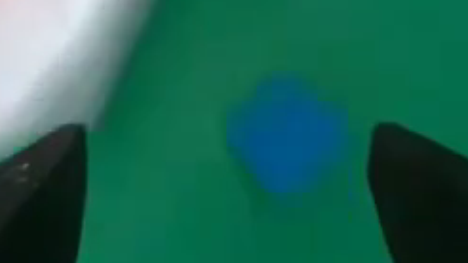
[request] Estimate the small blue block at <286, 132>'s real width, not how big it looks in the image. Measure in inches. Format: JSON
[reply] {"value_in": 1.5}
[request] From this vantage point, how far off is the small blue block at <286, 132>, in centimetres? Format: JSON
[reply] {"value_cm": 22.0}
